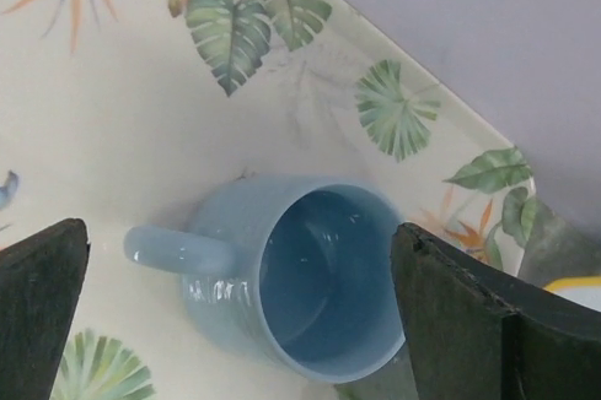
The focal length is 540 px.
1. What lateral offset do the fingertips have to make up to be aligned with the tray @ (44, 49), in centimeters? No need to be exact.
11 centimeters left, roughly.
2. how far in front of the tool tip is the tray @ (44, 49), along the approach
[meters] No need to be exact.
Still 0.14 meters.
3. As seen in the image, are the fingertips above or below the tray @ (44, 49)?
In the image, the fingertips are below the tray @ (44, 49).
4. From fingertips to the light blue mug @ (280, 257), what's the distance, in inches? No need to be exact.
7 inches away.
